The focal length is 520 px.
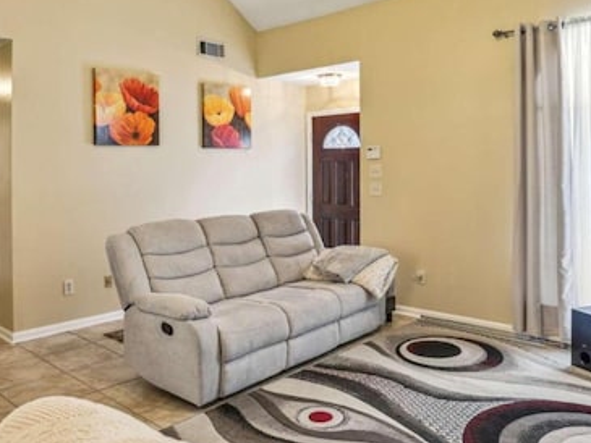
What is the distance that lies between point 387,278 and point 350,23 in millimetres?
2507

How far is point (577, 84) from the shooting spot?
3.82m

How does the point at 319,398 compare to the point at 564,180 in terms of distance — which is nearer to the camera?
the point at 319,398

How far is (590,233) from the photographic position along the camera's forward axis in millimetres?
3872

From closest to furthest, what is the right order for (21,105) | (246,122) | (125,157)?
(21,105) → (125,157) → (246,122)

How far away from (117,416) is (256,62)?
5.25 metres

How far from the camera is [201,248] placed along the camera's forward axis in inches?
143

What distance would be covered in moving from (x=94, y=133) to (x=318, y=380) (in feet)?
8.91

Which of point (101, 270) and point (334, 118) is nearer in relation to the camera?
point (101, 270)

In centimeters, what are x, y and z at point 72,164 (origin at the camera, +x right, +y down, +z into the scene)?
(-187, -48, 421)

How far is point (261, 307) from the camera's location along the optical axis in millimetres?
3276

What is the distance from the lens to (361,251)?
165 inches

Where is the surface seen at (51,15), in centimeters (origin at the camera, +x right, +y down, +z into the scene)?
(-197, -166, 395)

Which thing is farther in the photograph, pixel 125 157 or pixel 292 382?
pixel 125 157

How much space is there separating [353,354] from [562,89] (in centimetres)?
243

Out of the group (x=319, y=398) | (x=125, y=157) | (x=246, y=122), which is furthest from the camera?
(x=246, y=122)

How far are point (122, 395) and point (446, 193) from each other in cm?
298

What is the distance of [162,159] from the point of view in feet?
15.9

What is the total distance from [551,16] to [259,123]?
3.05m

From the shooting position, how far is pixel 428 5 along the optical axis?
14.7 ft

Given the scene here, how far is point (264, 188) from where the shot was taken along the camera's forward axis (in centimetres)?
595

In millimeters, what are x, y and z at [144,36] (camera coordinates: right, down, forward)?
(-1394, -1713, 4617)

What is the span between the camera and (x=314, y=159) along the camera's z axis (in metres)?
6.45
